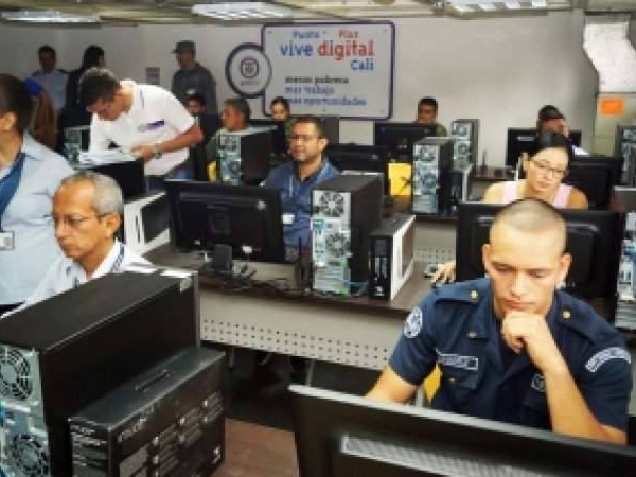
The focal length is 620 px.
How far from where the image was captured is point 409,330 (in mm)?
1513

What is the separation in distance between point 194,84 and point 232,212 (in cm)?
561

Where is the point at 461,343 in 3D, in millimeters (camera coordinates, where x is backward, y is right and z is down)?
(-1439, 330, 243)

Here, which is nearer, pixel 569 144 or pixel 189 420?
pixel 189 420

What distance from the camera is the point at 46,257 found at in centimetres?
222

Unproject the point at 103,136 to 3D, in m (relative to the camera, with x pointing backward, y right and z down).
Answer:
(-3.68, -1.28, -0.61)

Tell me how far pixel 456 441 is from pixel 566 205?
2.35m

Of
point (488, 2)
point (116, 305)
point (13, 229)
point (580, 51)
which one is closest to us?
point (116, 305)

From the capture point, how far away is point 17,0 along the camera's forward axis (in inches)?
206

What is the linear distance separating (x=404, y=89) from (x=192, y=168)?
11.9 ft

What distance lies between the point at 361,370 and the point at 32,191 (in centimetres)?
191

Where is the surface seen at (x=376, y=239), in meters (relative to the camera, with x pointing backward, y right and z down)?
(-2.27, 0.21, 0.00)

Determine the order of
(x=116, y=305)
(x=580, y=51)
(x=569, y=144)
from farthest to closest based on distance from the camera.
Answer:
1. (x=580, y=51)
2. (x=569, y=144)
3. (x=116, y=305)

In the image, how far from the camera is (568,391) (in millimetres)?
1208

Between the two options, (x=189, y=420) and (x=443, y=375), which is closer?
(x=189, y=420)

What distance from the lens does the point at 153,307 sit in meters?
1.18

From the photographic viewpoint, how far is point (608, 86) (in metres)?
5.88

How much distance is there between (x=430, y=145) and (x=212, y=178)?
6.37 ft

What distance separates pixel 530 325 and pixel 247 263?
1.74 meters

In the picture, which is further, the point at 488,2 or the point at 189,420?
the point at 488,2

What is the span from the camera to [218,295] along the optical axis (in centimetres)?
262

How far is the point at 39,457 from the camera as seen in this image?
39.0 inches

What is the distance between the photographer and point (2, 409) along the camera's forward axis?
990 millimetres
